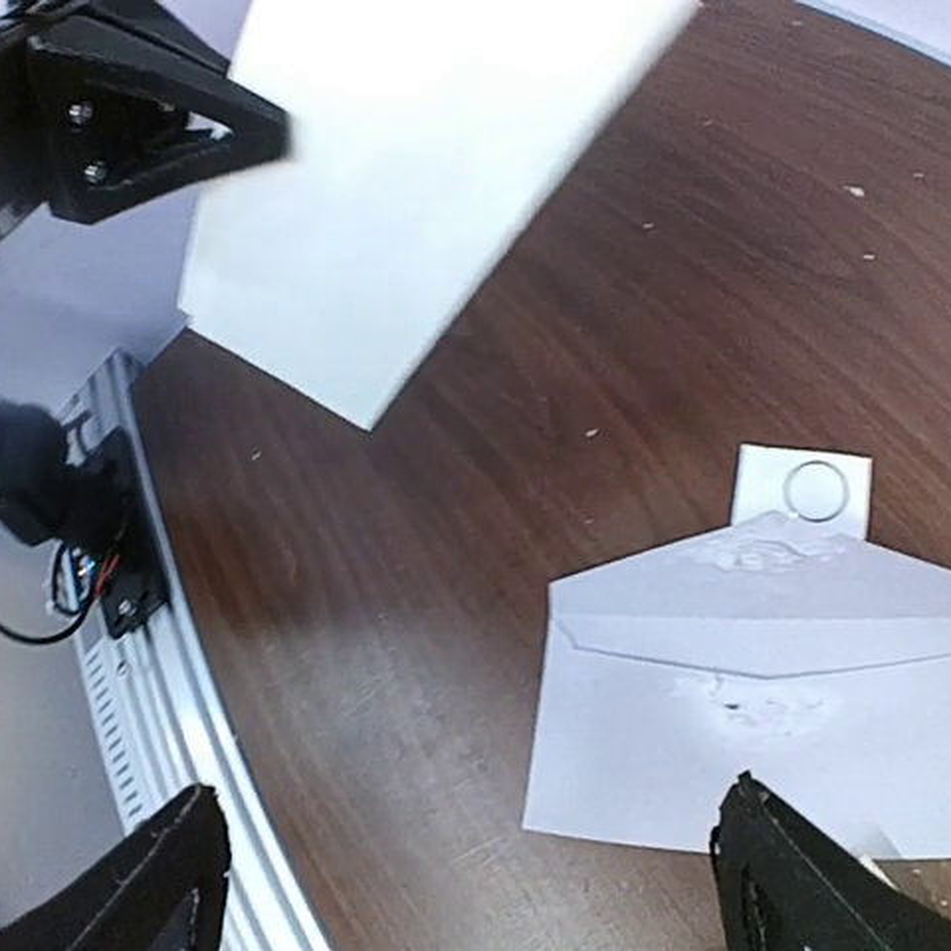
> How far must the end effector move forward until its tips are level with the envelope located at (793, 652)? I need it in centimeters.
15.7 cm
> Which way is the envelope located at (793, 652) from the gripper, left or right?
right
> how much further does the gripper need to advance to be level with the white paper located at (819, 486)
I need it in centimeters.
21.0 cm
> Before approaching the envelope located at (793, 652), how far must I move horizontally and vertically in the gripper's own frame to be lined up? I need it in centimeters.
15.0 cm right, 10.0 cm down
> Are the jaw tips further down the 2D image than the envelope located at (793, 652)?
yes
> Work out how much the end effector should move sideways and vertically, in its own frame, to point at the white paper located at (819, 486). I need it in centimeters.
17.4 cm right, 4.0 cm down
